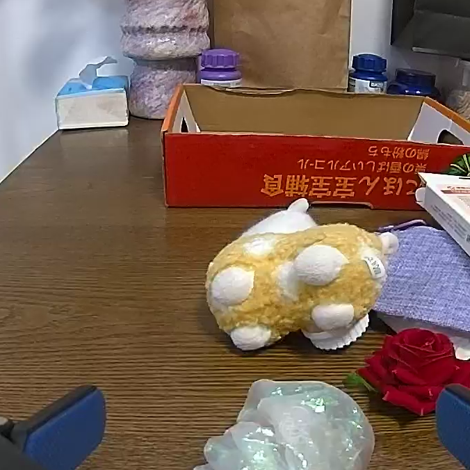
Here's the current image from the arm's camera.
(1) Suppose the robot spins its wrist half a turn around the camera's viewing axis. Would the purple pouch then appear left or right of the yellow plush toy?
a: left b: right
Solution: a
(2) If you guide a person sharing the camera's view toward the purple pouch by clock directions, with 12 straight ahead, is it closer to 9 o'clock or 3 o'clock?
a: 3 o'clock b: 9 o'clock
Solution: a
